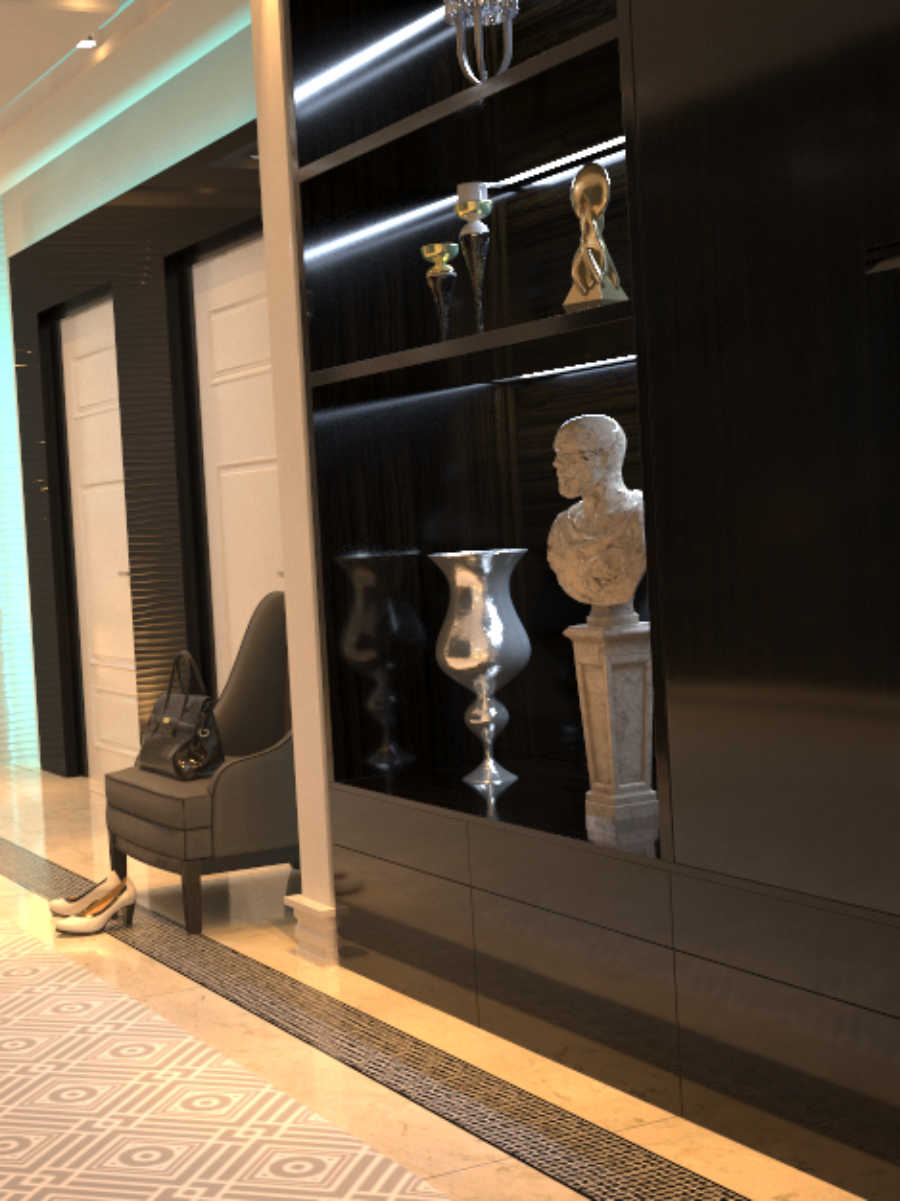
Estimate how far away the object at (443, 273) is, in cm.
368.3
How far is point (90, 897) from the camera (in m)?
4.693
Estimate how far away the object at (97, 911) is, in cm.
454.7
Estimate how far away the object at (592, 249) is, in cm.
331.1
